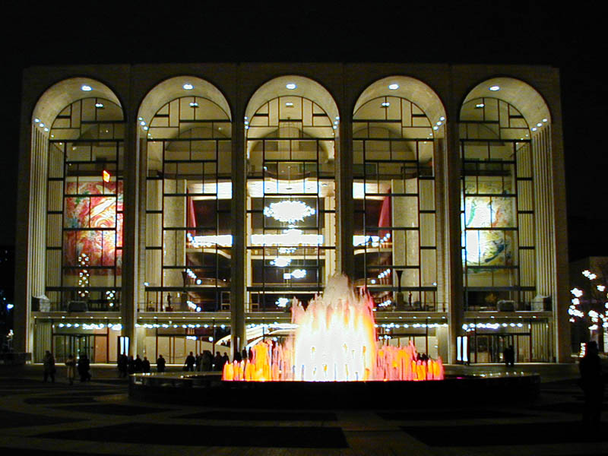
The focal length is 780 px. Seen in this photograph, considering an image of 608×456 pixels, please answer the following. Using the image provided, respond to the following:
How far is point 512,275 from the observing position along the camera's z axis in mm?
48531

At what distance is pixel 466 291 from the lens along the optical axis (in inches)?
1880

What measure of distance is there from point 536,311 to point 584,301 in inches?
634

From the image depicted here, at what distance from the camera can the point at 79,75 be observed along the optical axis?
153 ft

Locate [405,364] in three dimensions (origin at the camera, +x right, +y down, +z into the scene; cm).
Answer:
(318, 427, 2430)

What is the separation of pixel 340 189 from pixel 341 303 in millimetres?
21160

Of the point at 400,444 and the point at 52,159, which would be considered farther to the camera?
the point at 52,159

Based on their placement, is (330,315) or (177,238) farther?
(177,238)

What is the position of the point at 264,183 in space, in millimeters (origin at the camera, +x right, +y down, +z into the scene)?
(-2519, -2807, 49000)

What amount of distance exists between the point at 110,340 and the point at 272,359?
22314mm

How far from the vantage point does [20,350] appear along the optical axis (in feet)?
148

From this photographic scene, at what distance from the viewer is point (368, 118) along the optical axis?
50.2m

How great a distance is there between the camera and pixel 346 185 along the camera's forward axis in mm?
46562

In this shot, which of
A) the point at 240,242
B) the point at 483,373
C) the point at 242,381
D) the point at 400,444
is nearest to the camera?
the point at 400,444

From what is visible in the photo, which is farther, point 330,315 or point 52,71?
point 52,71

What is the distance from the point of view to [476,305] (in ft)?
158

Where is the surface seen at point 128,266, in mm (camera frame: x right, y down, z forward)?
(-10377, 2264, 45781)

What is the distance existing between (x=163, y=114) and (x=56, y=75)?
22.5ft

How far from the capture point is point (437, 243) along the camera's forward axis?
48031mm

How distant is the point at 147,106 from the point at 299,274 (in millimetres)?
14060

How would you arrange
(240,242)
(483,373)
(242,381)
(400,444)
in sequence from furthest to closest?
(240,242)
(483,373)
(242,381)
(400,444)

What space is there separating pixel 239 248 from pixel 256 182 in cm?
563

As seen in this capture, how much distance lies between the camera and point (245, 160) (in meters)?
46.7
